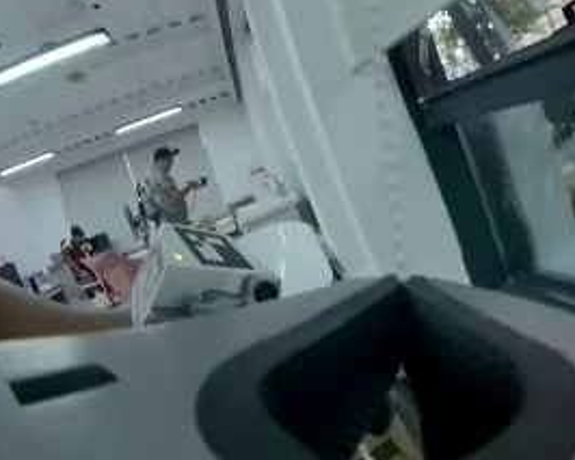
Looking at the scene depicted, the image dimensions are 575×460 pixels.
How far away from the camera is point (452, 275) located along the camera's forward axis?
2.814 ft

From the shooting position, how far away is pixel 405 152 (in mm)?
785

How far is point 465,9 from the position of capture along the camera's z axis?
0.647 m

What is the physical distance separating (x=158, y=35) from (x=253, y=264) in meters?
3.973

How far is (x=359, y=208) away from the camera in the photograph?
0.796m

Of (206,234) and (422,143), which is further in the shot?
(422,143)

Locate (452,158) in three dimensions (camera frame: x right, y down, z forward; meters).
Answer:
(0.444, -0.179, 0.803)

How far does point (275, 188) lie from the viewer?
10.830ft

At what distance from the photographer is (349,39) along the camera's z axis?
28.53 inches

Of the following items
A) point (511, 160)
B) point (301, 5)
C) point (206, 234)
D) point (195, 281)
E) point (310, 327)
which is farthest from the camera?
point (511, 160)

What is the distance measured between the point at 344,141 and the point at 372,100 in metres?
0.131

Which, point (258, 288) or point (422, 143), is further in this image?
point (422, 143)

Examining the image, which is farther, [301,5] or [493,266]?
[493,266]

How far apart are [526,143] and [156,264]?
1014mm

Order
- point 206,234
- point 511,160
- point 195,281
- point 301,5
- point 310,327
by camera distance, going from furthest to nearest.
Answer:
1. point 511,160
2. point 301,5
3. point 206,234
4. point 195,281
5. point 310,327

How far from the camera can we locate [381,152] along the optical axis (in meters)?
0.778

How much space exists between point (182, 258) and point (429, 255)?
75.4 cm

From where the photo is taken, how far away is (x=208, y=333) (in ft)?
0.291

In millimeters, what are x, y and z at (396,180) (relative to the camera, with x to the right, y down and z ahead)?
(270, -118, 795)

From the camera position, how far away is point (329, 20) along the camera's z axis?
70.7 cm

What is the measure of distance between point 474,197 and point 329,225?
0.924 meters

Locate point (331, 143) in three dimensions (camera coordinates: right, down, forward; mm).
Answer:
(98, -200, 761)

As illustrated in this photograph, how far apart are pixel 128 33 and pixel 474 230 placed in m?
3.813
